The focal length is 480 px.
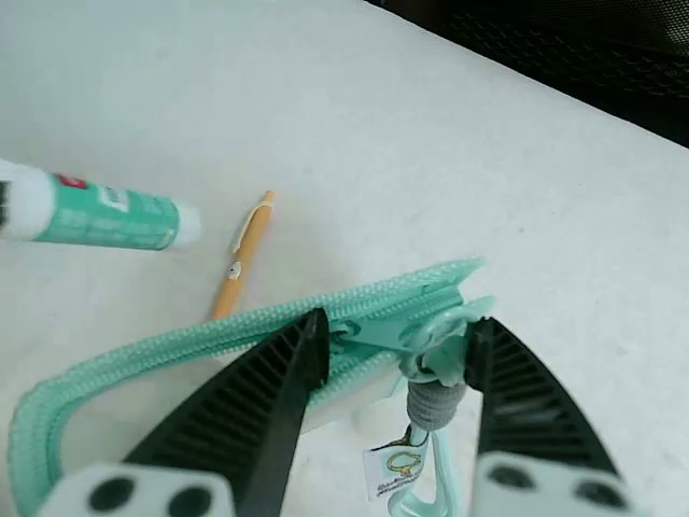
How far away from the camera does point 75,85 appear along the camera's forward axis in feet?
1.133

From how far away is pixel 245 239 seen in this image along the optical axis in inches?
12.16

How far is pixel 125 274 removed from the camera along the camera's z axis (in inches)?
12.04

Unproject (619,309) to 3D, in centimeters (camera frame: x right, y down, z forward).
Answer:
(16.9, 3.2, 31.1)

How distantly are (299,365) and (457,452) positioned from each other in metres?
0.194

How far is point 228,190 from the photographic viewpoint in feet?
1.066

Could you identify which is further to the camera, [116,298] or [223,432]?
[116,298]

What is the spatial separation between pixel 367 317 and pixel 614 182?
26.6 centimetres

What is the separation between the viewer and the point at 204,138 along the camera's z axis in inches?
13.23

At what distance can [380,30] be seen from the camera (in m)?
0.367

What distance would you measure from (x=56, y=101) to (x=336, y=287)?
238mm

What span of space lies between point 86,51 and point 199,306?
21.3 cm

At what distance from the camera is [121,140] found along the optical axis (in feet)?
1.094

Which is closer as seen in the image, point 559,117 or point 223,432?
point 223,432

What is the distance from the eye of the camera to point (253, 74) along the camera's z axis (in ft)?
1.156

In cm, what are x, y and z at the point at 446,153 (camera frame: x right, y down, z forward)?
(6.4, -7.4, 33.9)

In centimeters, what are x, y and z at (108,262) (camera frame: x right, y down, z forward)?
(-15.6, 0.2, 30.8)

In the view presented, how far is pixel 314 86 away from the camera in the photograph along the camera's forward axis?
1.153 ft

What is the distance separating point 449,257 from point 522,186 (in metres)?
0.074

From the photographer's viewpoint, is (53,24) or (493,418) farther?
(53,24)

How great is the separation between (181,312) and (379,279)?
12.5 cm
